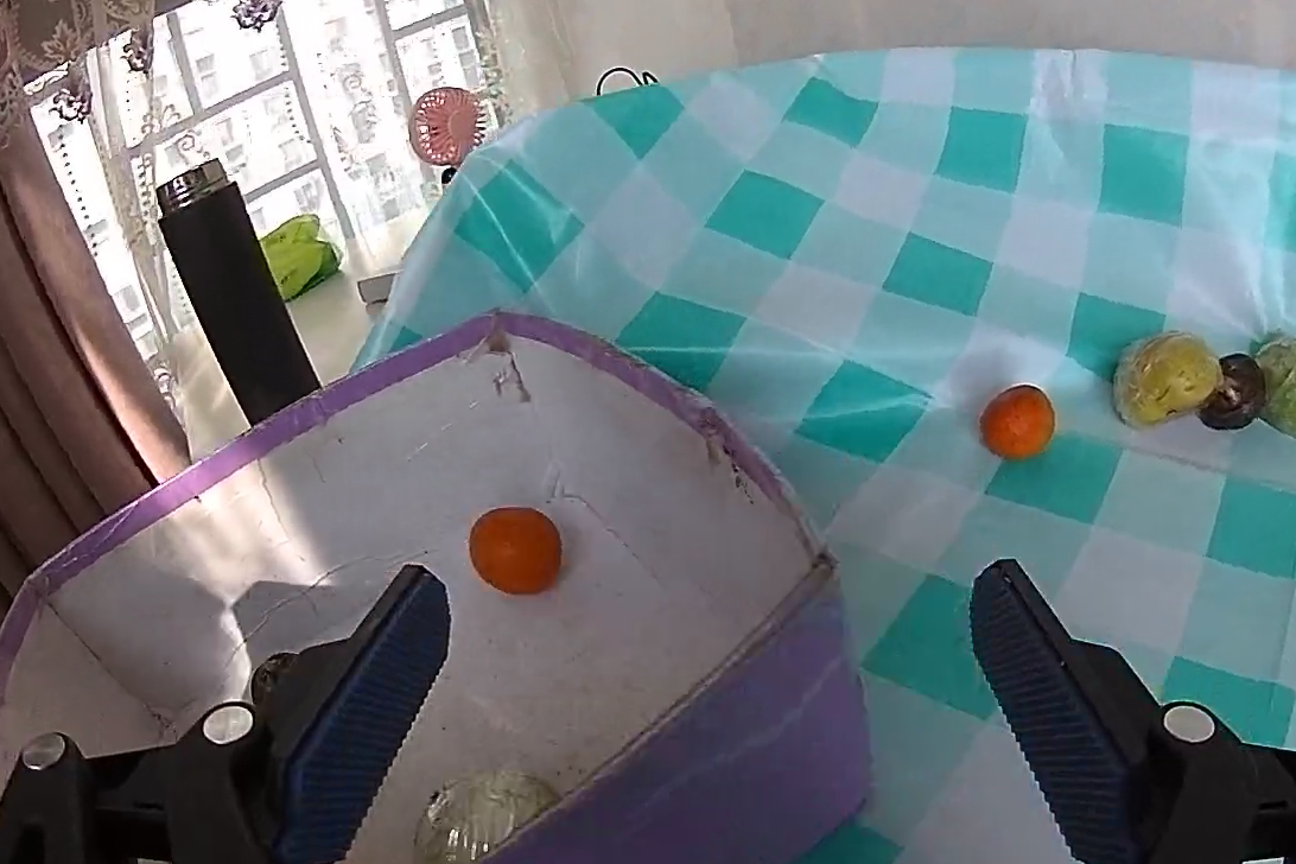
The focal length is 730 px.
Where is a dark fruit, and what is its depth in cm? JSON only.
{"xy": [1238, 399], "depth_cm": 30.6}
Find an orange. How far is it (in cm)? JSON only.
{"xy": [513, 544], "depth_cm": 33.5}
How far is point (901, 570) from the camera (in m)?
0.311
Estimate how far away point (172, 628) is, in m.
0.294
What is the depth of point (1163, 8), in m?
0.620
